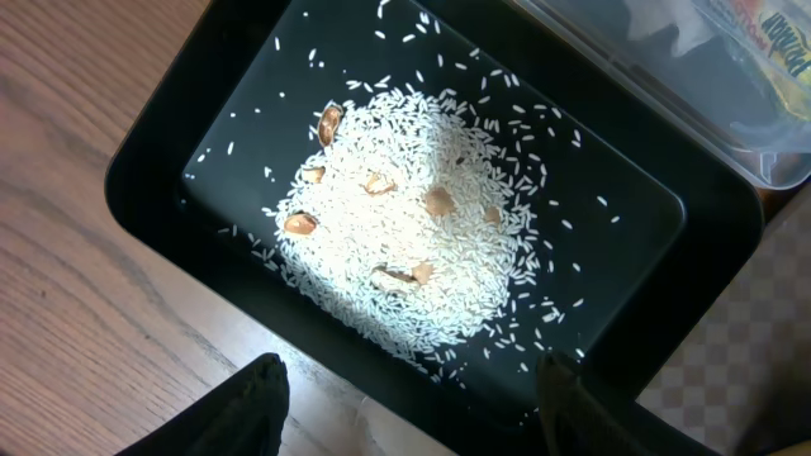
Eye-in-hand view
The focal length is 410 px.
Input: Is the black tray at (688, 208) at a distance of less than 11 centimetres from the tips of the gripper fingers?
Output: nope
